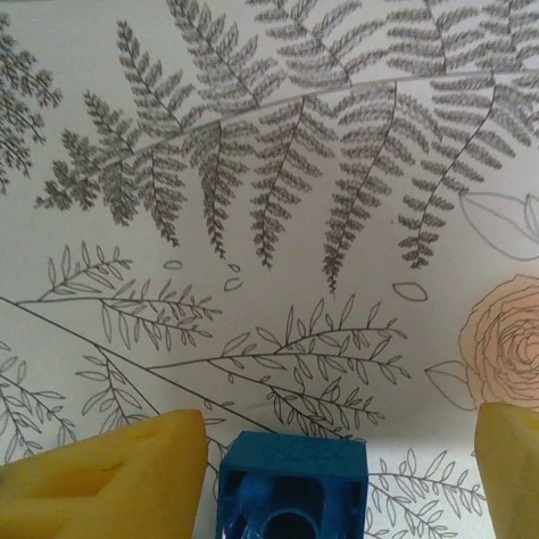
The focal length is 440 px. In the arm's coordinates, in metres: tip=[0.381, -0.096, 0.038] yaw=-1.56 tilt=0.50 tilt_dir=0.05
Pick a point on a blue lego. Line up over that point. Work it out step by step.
Blue lego: pixel (289, 487)
Spot straight below the gripper: (341, 402)
Offset right in the picture ≈ -0.011 m
Offset up in the picture ≈ -0.015 m
Picture right, in the arm's axes = (cos(yaw), sin(yaw)) = (cos(-1.56), sin(-1.56)) = (0.011, -1.000)
Picture up, in the arm's axes = (-sin(yaw), cos(yaw)) = (1.000, 0.011)
Move = offset right × picture right + offset up × picture up = -0.011 × (0.011, -1.000) + (-0.015) × (1.000, 0.011) = (-0.015, 0.011) m
New position = tip + move = (0.381, -0.096) + (-0.015, 0.011) = (0.366, -0.085) m
Length of the move = √((-0.015)² + 0.011²) = 0.019 m
Lined up before the move (within 0.02 m)? 0.019 < 0.02, so yes
